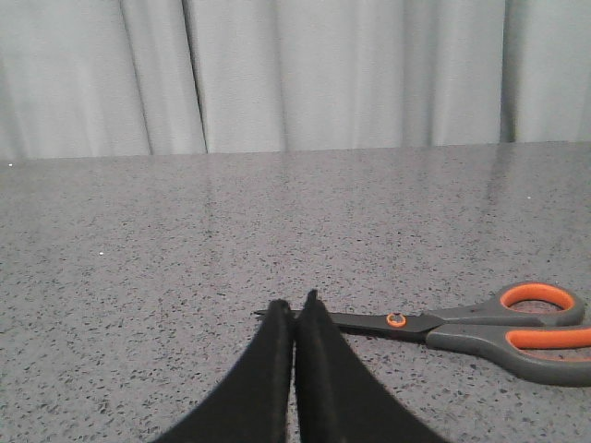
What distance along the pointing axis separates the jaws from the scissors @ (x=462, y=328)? Approx. 10.5 cm
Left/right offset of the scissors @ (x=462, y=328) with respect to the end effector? Right: 8.9 cm
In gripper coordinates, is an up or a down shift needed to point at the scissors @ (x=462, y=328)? Down
